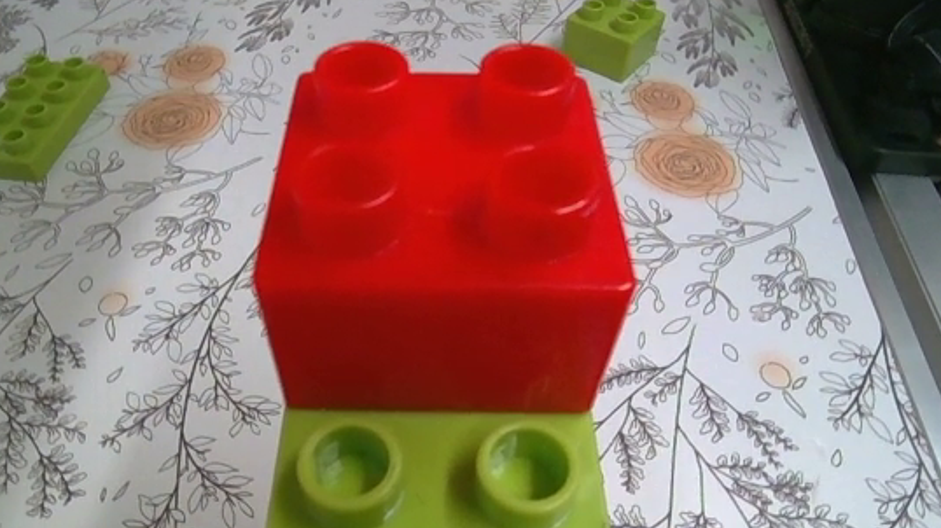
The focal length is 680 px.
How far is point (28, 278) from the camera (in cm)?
22.0
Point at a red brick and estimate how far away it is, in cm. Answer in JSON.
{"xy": [439, 235], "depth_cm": 6.3}
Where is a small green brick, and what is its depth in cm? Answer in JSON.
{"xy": [614, 32], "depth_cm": 28.3}
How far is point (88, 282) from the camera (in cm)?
22.0
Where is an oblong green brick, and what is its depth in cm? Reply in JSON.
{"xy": [28, 114], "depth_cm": 25.7}
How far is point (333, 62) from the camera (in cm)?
7.1
